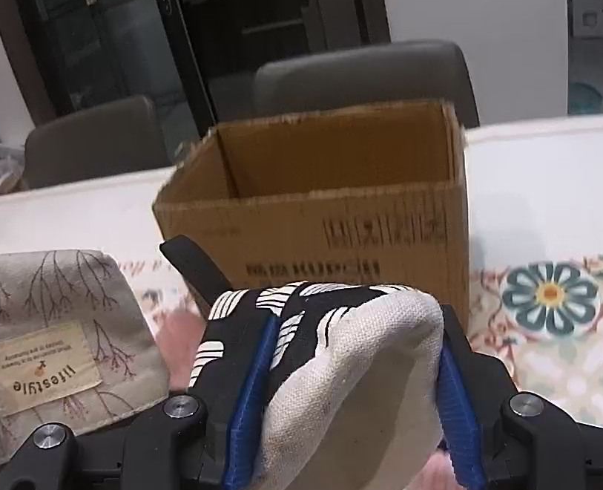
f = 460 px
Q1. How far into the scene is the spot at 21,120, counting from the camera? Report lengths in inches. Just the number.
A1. 69.6

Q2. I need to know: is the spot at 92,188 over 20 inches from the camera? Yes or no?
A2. yes

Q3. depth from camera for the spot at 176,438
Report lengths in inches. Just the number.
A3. 2.8

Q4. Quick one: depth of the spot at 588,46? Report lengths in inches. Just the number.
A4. 105.6

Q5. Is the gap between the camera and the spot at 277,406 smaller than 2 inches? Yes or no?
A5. no

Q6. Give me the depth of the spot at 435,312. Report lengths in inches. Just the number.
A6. 3.9

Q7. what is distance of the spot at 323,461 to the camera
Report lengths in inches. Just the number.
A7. 4.4

